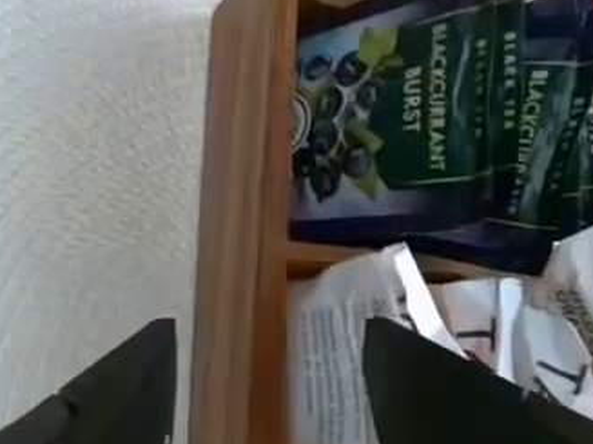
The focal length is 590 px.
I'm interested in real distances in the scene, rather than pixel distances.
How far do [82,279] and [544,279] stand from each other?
0.402ft

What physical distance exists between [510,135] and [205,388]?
0.103m

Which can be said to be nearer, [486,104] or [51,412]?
[51,412]

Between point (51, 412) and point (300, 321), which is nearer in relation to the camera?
point (51, 412)

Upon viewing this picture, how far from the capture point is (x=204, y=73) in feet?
0.638

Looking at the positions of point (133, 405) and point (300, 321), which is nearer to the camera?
point (133, 405)

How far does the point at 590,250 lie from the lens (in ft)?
0.437

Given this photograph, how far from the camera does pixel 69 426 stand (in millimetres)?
62

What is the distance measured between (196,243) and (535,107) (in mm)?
102

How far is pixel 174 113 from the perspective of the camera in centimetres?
18.8

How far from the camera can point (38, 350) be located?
160mm

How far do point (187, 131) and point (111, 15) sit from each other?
4.4cm

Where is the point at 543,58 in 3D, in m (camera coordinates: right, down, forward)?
(0.060, -0.040, 0.155)

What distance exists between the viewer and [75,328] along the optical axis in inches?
6.52

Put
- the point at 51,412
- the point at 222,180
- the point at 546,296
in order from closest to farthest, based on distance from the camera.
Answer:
the point at 51,412 → the point at 546,296 → the point at 222,180

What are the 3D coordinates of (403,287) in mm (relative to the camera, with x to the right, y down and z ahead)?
(21, 13, 119)

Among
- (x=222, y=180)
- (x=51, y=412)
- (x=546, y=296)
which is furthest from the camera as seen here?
(x=222, y=180)

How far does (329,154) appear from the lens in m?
0.161

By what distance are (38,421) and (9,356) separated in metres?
0.108

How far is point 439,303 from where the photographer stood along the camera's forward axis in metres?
0.128

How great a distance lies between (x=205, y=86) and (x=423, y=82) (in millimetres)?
75

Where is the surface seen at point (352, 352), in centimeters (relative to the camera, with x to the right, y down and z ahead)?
(1.1, 2.7, 12.4)

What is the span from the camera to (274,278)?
0.146 metres
